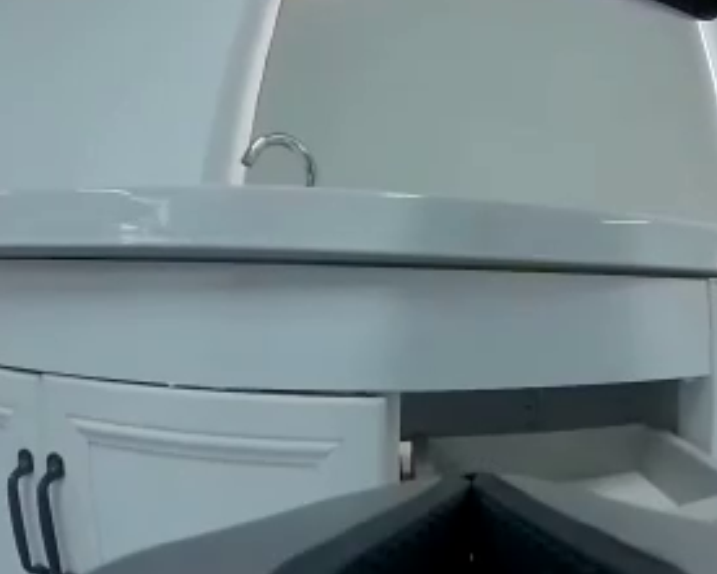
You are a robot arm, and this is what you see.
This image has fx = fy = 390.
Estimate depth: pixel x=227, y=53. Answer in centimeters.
86.4 centimeters.
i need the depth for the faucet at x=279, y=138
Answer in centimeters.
69.1 centimeters.
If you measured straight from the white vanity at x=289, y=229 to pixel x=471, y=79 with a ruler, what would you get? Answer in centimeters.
94.2 centimeters.
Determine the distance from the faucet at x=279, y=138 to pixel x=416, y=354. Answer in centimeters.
54.9 centimeters.
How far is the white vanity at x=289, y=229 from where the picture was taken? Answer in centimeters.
27.6 centimeters.
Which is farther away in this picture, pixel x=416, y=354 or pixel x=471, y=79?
Pixel x=471, y=79.
